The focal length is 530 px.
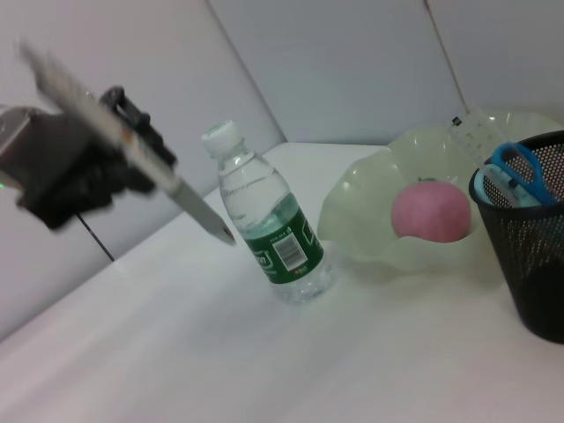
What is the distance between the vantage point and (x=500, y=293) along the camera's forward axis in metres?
0.388

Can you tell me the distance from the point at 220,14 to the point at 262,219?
19.90 inches

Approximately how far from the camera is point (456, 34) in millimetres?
538

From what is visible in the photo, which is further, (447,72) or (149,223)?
(149,223)

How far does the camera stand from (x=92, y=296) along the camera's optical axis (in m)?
0.760

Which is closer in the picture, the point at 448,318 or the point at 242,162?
the point at 448,318

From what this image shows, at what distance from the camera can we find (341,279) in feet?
1.635

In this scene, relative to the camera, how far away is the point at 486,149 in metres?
0.326

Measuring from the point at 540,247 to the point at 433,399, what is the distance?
118 millimetres

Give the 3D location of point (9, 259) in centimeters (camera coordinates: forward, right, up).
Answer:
(78.1, -40.3, -6.8)

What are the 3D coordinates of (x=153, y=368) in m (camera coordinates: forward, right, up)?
(0.520, -0.130, -0.151)

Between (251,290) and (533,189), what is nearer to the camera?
(533,189)

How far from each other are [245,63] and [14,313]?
52.1 centimetres

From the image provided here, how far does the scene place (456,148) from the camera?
1.760 feet

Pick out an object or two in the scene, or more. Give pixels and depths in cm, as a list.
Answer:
- scissors (522, 168): 33.7 cm
- peach (429, 212): 43.2 cm

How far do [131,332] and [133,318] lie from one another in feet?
0.102

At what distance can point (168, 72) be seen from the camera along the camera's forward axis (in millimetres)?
844

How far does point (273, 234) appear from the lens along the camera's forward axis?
458 millimetres
